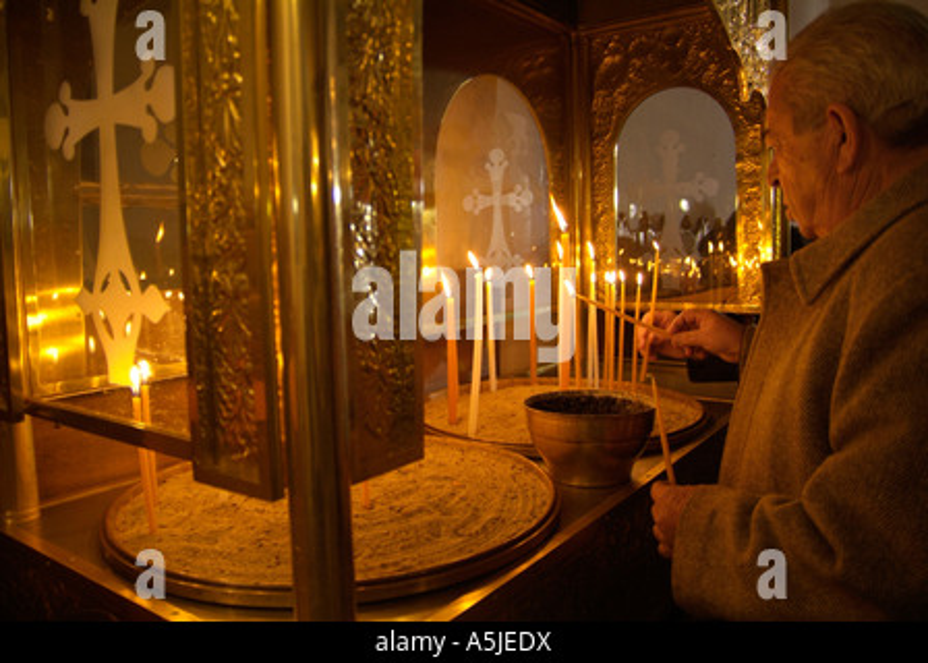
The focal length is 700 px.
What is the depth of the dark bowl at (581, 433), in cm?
122.6
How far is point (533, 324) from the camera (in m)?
1.88
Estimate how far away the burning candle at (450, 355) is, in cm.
161.3
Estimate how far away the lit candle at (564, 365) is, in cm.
167.9
